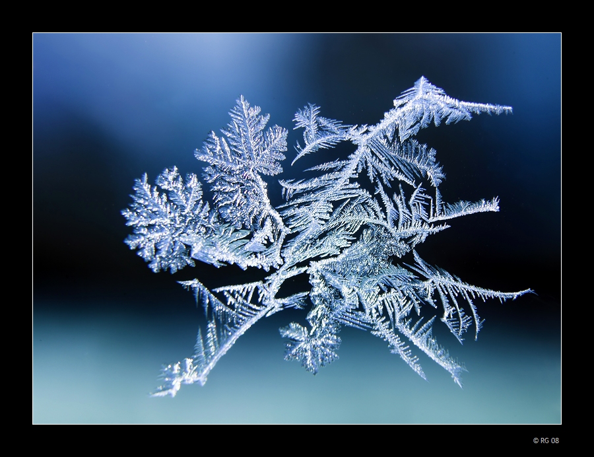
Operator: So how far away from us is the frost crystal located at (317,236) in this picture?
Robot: 2.0 cm
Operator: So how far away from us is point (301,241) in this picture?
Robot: 2.0 cm
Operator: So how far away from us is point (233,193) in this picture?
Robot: 2.0 cm
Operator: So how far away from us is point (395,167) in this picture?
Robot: 2.0 cm
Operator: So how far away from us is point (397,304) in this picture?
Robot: 2.0 cm
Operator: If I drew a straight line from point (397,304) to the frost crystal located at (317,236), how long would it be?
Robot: 0.7 cm
